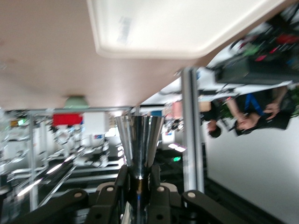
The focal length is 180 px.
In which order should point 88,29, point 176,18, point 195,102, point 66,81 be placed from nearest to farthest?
1. point 176,18
2. point 88,29
3. point 195,102
4. point 66,81

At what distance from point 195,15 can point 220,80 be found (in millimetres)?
310

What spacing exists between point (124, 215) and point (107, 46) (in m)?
0.296

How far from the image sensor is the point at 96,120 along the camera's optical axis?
2.352 m

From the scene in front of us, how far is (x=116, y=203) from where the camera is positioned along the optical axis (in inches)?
4.14

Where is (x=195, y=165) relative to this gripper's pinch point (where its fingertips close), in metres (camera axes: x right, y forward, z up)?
(0.124, 0.296, -0.068)

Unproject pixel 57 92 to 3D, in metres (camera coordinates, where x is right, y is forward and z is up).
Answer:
(-0.425, 0.816, 0.097)

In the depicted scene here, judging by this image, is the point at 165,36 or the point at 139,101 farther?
the point at 139,101

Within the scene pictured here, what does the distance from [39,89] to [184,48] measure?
2.071 feet

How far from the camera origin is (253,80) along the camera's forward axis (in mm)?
486

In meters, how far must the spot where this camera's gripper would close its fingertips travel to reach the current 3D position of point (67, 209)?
0.075

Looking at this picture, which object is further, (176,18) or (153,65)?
(153,65)

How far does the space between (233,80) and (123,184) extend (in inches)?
17.83

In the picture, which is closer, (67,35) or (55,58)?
(67,35)

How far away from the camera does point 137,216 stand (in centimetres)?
13.3

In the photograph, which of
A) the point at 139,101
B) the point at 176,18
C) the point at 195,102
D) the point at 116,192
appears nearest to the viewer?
the point at 116,192

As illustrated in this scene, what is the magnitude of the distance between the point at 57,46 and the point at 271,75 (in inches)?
19.61

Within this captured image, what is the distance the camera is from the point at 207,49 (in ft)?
1.200

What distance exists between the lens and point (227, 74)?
1.614ft

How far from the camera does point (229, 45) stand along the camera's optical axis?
1.236ft

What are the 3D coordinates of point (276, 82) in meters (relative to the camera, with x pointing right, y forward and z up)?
(0.353, 0.505, 0.089)

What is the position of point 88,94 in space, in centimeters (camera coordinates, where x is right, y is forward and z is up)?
(-31.6, 92.2, 9.9)

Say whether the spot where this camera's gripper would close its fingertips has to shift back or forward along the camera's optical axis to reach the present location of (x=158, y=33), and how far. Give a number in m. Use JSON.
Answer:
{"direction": "forward", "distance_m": 0.136}

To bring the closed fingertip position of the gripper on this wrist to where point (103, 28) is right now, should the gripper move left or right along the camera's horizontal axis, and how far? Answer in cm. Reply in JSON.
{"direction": "left", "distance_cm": 6.1}

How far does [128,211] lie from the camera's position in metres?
0.135

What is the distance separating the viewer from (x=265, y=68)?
0.440m

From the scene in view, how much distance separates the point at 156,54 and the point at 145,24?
117 mm
